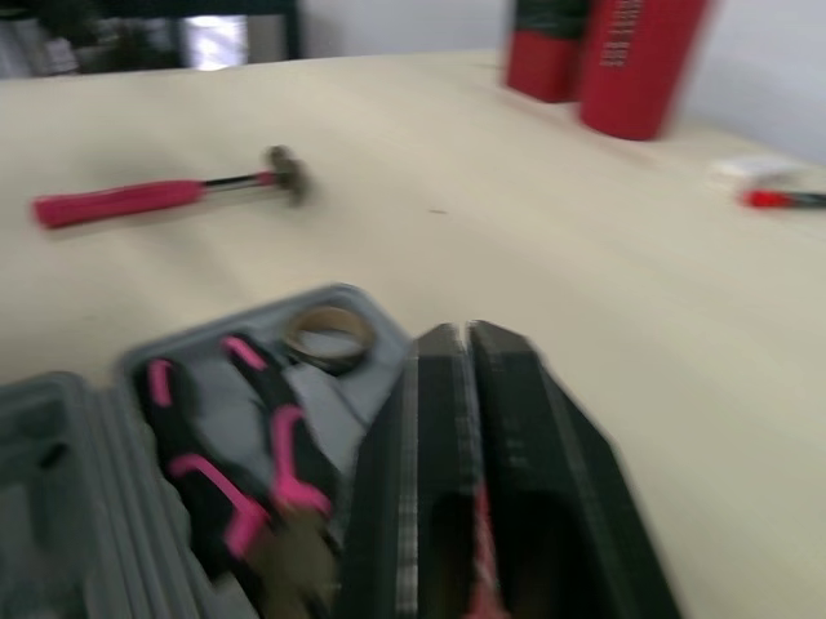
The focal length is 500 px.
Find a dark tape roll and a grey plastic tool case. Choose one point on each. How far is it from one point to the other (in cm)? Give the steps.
Dark tape roll: pixel (319, 319), depth ≈ 23.6 cm
Grey plastic tool case: pixel (182, 593), depth ≈ 14.2 cm
Offset in the image plane ≈ 8.1 cm
Depth offset = 23.6 - 14.2 = 9.4 cm
Straight-line distance = √(offset in the image plane² + depth offset²) = √(8.1² + 9.4²) = 12.4 cm
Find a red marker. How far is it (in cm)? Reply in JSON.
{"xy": [764, 199], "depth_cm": 41.0}
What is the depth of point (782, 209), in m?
0.43
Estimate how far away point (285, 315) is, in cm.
23.6
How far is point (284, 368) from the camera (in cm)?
21.1
